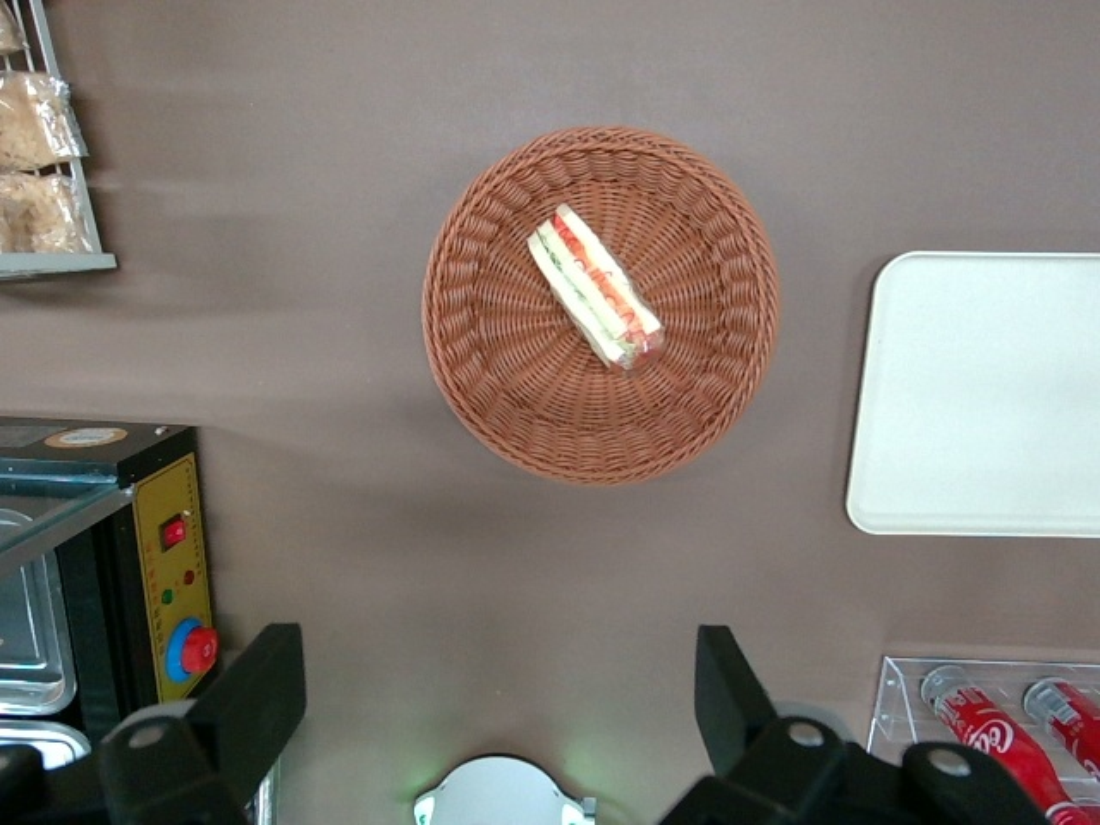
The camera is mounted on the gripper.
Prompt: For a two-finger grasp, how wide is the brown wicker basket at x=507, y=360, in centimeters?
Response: 29.0

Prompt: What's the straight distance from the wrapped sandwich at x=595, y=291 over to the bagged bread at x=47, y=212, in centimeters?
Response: 46.1

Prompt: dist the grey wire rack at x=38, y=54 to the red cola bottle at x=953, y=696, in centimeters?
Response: 101.4

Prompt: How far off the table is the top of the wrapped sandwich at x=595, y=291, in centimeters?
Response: 13.2

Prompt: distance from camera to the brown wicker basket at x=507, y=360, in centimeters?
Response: 60.5

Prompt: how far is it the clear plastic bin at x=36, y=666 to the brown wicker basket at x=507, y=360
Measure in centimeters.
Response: 49.8

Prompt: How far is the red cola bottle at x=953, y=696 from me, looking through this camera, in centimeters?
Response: 66.3

